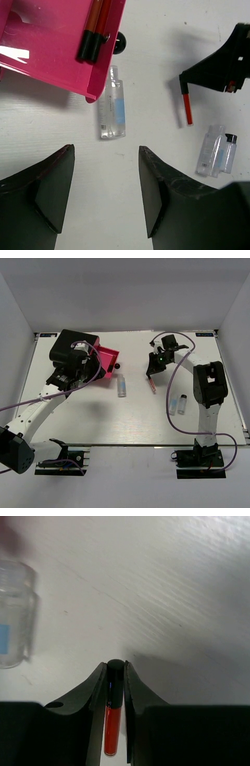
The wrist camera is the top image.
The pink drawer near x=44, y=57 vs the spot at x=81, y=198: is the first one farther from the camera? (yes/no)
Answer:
No.
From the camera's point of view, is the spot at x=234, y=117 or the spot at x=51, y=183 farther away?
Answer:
The spot at x=234, y=117 is further.
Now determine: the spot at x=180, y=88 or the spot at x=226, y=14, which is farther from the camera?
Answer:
Looks like the spot at x=226, y=14.
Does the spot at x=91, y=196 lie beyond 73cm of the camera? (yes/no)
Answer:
No.
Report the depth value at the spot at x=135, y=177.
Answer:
About 39cm.
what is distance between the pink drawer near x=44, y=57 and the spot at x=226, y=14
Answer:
Best guess: 47cm.
